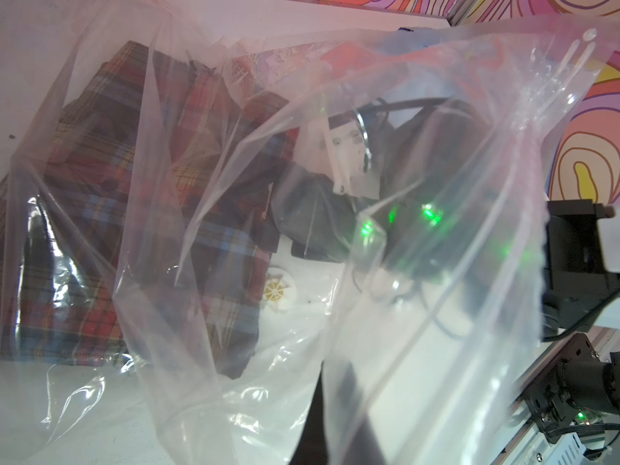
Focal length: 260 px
Depth reading at pixel (114, 86)? In mm, please. Format: JSON Answer: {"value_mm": 318}
So how far away from us is pixel (596, 241) in this picture? In mm, please. Format: JSON Answer: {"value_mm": 149}
Based on this photo, what's the distance between pixel (109, 164) and pixel (114, 86)? In mm, please. Format: JSON Answer: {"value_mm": 136}
i need the depth for pixel (109, 164)
In mm, please. Format: JSON Answer: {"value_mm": 242}
Depth of pixel (574, 119) from the viewer? In mm, please. Format: JSON Answer: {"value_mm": 523}
